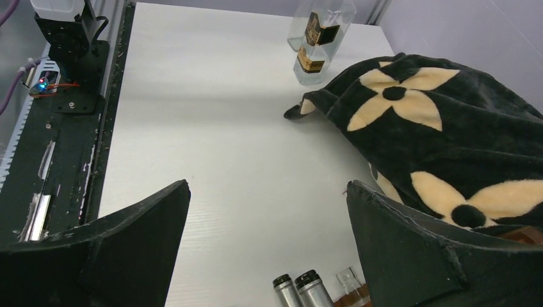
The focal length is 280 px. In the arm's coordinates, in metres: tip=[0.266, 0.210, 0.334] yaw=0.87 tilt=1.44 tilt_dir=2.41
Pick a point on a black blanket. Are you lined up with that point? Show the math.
Black blanket: pixel (442, 128)
Going straight down, the gripper lands at: (222, 274)
Error right in the picture: about 0.254 m
Error up in the picture: about 0.153 m
Picture right, in the arm's axes = (cos(yaw), sin(yaw)) = (cos(0.87), sin(0.87)) = (0.645, 0.764)
Picture up, in the arm's axes = (-sin(yaw), cos(yaw)) = (-0.764, 0.645)
Move = error right * picture right + error up * picture up = 0.254 * (0.645, 0.764) + 0.153 * (-0.764, 0.645) = (0.047, 0.293) m
New position = tip + move = (0.266, 0.210) + (0.047, 0.293) = (0.313, 0.503) m
Distance to move = sqrt(0.047^2 + 0.293^2) = 0.297 m
Lined up (within 0.02 m)? 0.297 >= 0.02, so no
